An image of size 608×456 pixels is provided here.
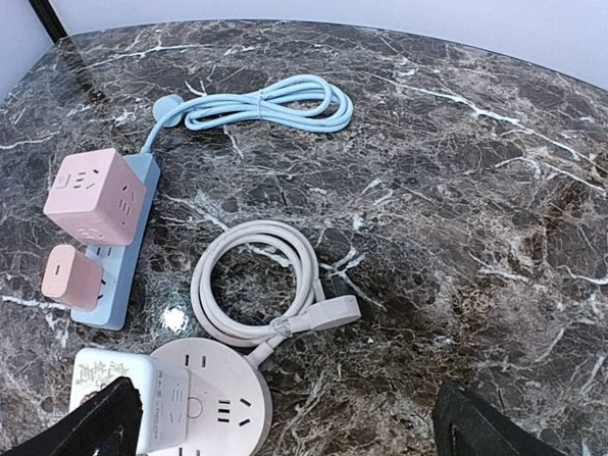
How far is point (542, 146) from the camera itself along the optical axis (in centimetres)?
32.5

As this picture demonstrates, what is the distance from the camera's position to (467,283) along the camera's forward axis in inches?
10.31

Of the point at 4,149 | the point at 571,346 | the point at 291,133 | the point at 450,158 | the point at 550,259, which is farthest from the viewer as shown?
the point at 4,149

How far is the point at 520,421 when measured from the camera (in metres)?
0.204

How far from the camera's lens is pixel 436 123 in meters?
0.345

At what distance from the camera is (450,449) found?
3.23 inches

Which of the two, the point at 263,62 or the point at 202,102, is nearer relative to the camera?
the point at 202,102

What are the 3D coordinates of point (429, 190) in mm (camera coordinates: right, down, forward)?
(116, -34, 306)

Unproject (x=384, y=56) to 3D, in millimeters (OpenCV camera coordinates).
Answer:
(105, -221, 408)

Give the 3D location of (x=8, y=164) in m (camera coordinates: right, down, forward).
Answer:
(-0.438, -0.094, 0.384)

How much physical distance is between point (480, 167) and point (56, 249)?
38.6 cm

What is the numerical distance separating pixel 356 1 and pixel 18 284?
22.64 inches

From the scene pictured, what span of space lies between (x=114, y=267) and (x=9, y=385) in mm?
183

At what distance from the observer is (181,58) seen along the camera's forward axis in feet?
1.460

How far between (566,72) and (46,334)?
76.4 centimetres

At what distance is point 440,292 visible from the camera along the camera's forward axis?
0.856 ft

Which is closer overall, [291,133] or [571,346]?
[571,346]

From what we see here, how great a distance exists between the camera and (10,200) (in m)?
0.349

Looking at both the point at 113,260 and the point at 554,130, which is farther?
the point at 554,130

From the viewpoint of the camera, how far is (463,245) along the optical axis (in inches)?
10.95

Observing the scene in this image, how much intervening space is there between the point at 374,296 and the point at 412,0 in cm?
41.7

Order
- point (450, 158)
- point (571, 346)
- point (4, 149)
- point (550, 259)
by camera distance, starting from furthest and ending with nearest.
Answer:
1. point (4, 149)
2. point (450, 158)
3. point (550, 259)
4. point (571, 346)

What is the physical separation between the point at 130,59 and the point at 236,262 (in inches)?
16.22
